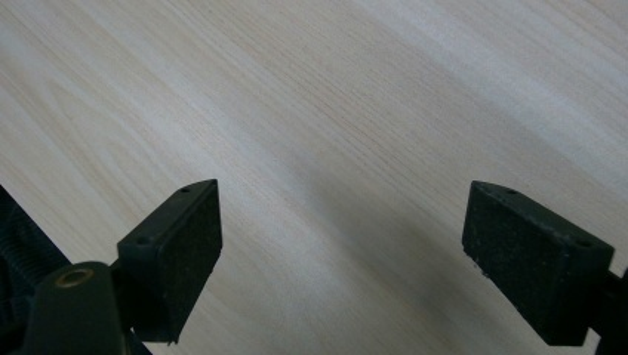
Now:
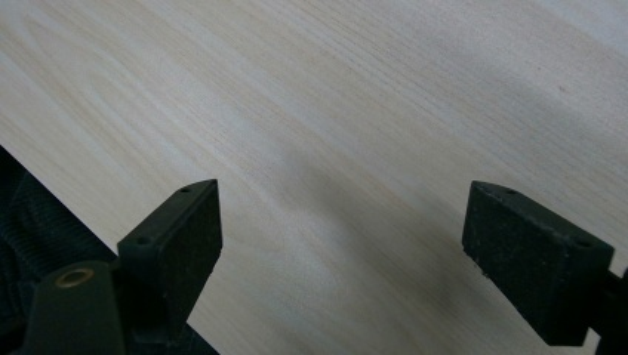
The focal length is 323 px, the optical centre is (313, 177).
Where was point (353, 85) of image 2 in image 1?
[356, 180]
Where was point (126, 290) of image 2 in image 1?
on the gripper
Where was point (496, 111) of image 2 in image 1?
hidden
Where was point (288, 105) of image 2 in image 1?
[295, 190]
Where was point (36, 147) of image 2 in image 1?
[43, 198]
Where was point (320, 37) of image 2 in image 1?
[329, 133]
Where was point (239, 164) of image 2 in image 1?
[244, 239]
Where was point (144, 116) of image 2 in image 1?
[155, 182]
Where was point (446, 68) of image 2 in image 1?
[441, 176]
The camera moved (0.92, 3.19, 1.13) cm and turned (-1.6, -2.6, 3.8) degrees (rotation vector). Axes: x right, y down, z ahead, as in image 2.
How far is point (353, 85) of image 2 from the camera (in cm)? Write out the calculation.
Same point in image 1: (356, 180)
Lens distortion: small
With the camera's turn undone = (356, 180) rotated by (1.6, 2.6, -3.8) degrees = (371, 168)
Shift in y = 168 - 85 = 83 px
Pixels from centre = 168 - 177 = -9 px
Depth = (focal length * move down - pixels from centre * move ahead) / shift = (323 * 3.19 - (-9) * 1.13) / 83 = (1030.37 - (-10.17)) / 83 = 1040.54 / 83 = 12.5 cm
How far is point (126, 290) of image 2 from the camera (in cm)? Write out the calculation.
Same point in image 1: it moves with the camera, so can't triangulate
Depth ~ 6.4 cm
